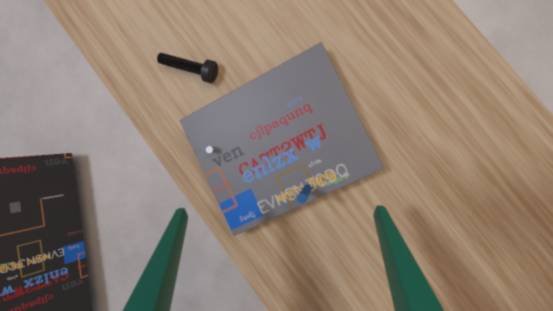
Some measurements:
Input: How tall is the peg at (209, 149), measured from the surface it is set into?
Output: 0.3 inches
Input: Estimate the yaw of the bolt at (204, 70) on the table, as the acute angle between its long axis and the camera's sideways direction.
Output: 17°
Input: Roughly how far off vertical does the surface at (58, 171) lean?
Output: 29°
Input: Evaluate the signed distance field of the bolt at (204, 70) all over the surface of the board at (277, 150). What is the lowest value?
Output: 0.6 inches
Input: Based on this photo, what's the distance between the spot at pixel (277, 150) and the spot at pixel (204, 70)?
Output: 2.8 inches
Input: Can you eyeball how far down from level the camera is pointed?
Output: 79°
